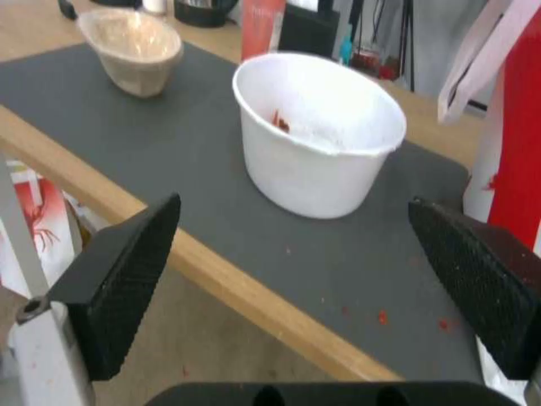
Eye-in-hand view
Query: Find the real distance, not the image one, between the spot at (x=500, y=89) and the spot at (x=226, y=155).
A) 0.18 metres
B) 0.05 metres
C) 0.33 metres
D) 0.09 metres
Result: C
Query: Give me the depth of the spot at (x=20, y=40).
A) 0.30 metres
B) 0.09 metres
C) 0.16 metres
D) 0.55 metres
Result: D
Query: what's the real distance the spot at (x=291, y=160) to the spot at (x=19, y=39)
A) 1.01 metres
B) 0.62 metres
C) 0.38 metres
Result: B
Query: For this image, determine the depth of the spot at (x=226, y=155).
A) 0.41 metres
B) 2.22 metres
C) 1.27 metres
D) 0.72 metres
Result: A
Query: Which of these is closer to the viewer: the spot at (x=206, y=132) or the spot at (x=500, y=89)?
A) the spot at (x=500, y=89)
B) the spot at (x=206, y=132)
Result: A
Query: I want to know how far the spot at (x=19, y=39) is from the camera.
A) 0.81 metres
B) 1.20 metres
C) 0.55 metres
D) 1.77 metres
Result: C
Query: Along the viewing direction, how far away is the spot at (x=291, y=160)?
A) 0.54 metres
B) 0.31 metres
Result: B
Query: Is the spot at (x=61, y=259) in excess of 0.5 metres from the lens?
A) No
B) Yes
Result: B
